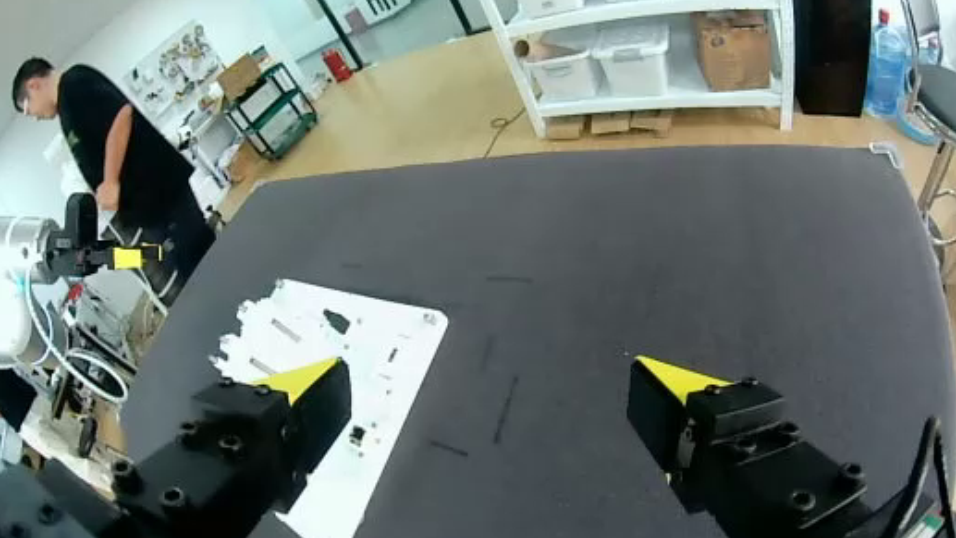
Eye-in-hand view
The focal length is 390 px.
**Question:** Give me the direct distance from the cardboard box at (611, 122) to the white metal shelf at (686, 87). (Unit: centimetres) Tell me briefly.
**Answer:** About 35.2 cm.

